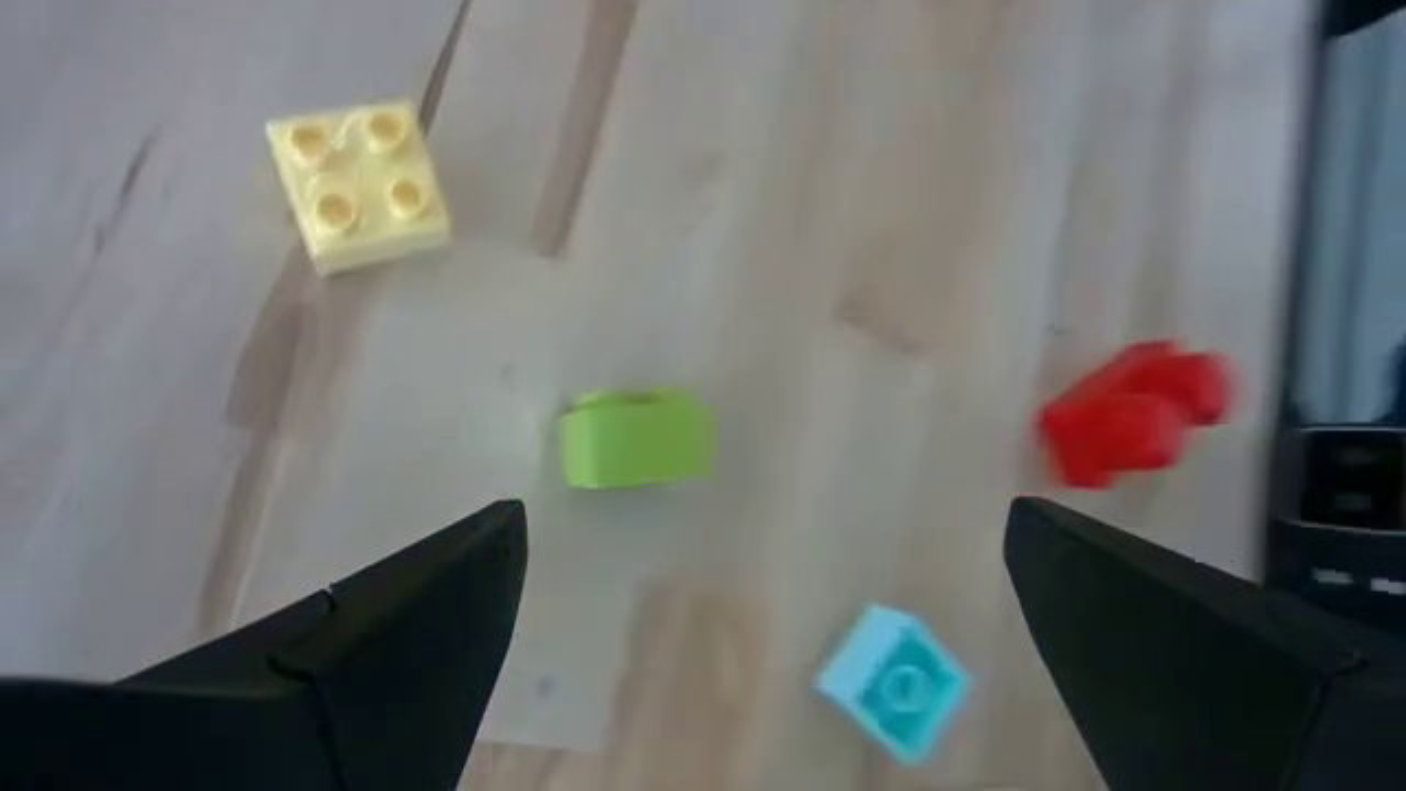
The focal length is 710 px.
**Question:** Is a finger opening of 49 mm wide enough for the yellow brick @ (361, 185)?
**Answer:** Yep.

**Question:** with the yellow brick @ (361, 185) as reference, is the green brick @ (638, 436) up or down in the image
**Answer:** Down.

**Question:** Which direction, right or left, would a robot push the green brick @ (638, 436) to get it to the yellow brick @ (361, 185)?
**Answer:** Left.

